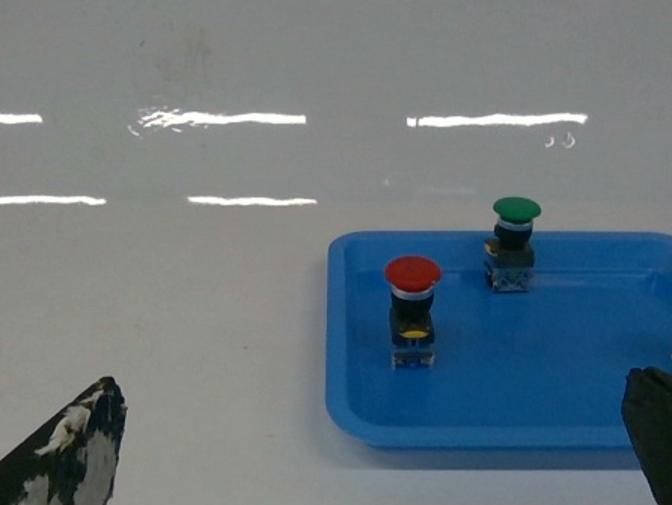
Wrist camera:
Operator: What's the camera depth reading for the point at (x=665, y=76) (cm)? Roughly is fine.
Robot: 71 centimetres
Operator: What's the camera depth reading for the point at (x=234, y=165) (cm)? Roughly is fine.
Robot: 72 centimetres
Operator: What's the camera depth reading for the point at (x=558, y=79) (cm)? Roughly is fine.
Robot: 71 centimetres
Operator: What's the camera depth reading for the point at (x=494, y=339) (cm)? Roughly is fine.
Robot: 47 centimetres
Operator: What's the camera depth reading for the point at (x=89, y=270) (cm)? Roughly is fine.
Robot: 57 centimetres
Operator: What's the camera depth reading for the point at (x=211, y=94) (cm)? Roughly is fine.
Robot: 71 centimetres
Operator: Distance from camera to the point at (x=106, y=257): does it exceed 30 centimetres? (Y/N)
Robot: Y
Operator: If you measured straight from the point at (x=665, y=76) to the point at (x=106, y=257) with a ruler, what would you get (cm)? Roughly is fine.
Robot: 65 centimetres
